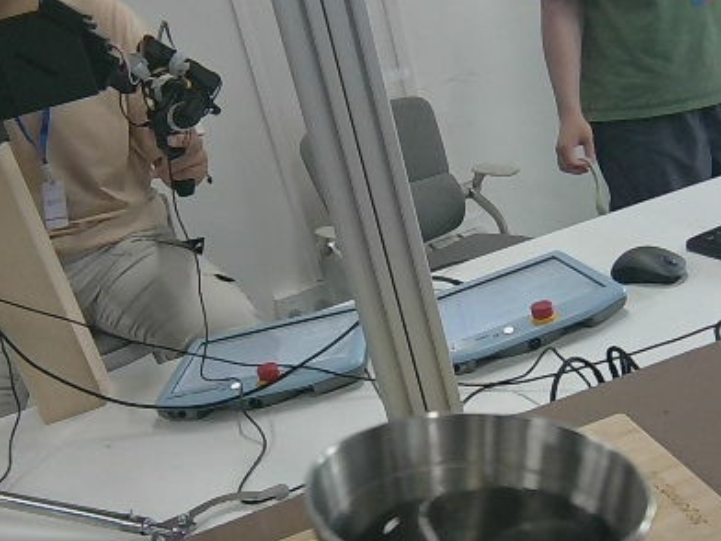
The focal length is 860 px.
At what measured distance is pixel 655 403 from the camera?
2.309 ft

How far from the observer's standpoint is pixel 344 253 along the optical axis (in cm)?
65.2

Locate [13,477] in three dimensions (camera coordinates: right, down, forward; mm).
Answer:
(-459, 275, 1144)

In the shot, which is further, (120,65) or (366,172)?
(120,65)

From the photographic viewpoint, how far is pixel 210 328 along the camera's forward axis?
1428 millimetres

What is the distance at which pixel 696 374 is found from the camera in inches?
28.73

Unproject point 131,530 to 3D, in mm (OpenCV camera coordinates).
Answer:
(-246, 280, 918)

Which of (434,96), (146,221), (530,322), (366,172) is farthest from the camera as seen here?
(434,96)

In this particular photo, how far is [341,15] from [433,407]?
1.023 ft

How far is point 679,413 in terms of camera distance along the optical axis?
68.3 cm

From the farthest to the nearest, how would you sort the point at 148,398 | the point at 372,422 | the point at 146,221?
the point at 146,221 → the point at 148,398 → the point at 372,422

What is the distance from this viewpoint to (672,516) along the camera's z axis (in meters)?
0.55

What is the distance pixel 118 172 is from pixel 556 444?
1567mm

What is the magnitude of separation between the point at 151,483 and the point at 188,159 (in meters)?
0.54

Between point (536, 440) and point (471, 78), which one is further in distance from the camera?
point (471, 78)

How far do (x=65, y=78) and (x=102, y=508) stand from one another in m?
0.56

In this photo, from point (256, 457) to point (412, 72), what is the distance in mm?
1823

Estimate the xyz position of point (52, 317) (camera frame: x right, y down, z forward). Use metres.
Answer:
(-0.435, 0.067, 1.234)

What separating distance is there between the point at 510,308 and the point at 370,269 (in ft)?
1.77

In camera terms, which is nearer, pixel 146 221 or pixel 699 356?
pixel 699 356

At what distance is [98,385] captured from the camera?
4.201 ft

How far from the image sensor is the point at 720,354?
75.2 cm

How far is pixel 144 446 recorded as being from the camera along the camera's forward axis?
1128 millimetres
